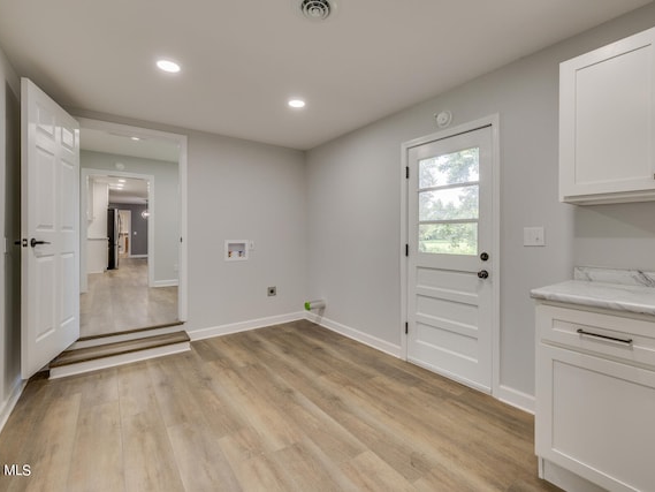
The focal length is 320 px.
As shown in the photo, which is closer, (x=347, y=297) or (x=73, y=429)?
(x=73, y=429)

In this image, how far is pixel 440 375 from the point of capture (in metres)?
2.67

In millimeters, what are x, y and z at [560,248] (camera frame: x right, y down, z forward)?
(1449, 14, 1926)

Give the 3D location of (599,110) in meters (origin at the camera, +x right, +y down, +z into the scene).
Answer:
(1.35, -0.68, 1.53)

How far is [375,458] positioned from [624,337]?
1291 mm

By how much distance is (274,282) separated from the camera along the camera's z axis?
4.28 metres

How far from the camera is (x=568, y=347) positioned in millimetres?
1391

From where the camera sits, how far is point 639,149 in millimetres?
1416

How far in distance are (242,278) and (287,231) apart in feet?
2.88

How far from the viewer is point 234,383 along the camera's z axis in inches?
103

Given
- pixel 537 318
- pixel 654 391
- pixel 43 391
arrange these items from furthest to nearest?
pixel 43 391 → pixel 537 318 → pixel 654 391

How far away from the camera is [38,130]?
7.79ft

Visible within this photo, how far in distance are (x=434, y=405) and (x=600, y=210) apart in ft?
5.28

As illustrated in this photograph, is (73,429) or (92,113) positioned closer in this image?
(73,429)

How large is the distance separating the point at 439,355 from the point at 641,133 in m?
2.01

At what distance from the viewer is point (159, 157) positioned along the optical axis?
5749mm

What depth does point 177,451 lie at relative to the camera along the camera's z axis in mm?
1792

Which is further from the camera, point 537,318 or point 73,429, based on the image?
point 73,429

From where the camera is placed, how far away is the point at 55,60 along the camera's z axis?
2.28 metres

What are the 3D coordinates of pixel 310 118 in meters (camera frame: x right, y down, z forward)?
(-0.17, -1.31, 3.27)

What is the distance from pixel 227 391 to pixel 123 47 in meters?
2.48

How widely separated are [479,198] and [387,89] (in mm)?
1164

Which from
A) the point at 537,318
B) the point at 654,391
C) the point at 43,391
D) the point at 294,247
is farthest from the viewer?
the point at 294,247
